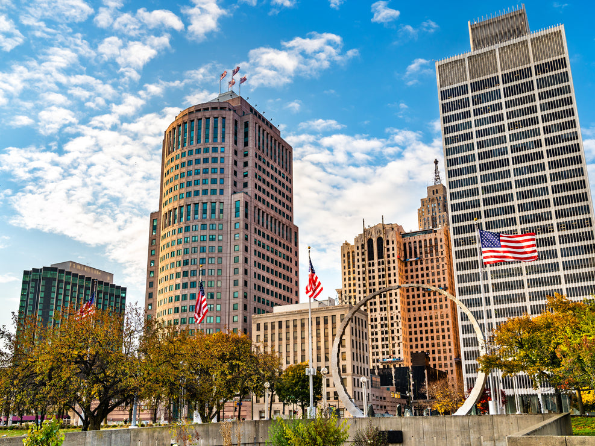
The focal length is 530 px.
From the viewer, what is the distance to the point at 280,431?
25720 millimetres

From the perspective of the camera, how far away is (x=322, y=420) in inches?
972

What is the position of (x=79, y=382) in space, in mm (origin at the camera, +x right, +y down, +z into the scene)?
(-16699, 12239, 40857)

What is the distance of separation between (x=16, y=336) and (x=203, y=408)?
1992 centimetres

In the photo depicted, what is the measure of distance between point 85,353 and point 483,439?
30.0 meters

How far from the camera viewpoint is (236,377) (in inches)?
2410

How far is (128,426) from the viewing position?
66.4 m

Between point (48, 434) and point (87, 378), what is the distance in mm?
22378

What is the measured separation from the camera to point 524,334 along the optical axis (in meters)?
56.6

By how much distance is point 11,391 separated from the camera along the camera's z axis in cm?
4053

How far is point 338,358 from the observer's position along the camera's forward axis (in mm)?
53018

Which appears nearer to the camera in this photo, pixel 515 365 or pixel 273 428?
pixel 273 428

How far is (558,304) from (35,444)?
58949 mm

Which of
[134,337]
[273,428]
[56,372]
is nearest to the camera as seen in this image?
[273,428]

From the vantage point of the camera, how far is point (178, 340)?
171 feet

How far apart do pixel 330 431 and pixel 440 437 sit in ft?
49.0

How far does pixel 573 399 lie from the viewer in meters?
76.6

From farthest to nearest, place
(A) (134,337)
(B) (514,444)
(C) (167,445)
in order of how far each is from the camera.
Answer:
1. (A) (134,337)
2. (C) (167,445)
3. (B) (514,444)

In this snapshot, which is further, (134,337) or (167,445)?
(134,337)

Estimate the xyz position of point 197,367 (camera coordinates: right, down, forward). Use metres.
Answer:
(-10.42, 15.04, 55.40)

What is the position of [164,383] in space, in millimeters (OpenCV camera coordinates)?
(-11602, 13993, 46343)

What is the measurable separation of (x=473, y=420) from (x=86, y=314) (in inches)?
1320
